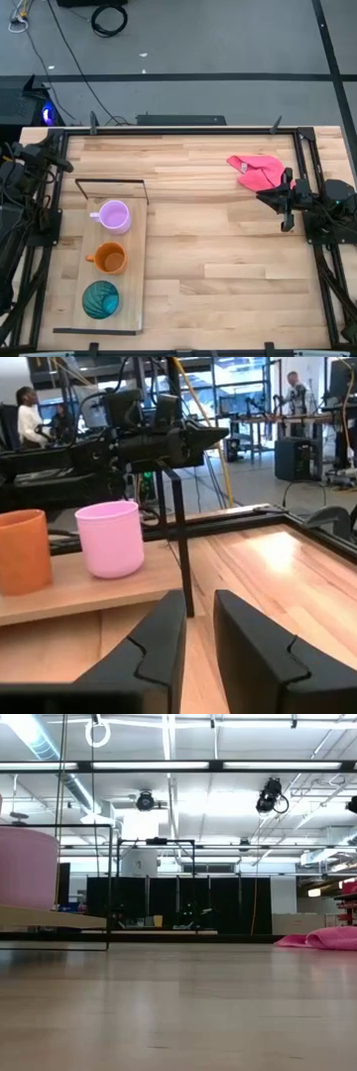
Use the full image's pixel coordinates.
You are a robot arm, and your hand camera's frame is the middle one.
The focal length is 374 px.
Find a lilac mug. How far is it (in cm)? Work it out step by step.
Location: (112, 538)
Edge pixels: (81, 546), (142, 534)
Span in pixels = sqrt((142 - 81)^2 + (546 - 534)^2) = 62 px
True span: about 8.3 cm
Distance from the camera = focal length * true span / span in pixels = 374 * 8.3 / 62 = 50.1 cm
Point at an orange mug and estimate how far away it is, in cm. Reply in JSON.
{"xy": [17, 549], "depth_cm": 46.6}
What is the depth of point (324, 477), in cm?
427.7
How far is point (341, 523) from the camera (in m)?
0.726
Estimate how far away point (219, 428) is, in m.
0.694
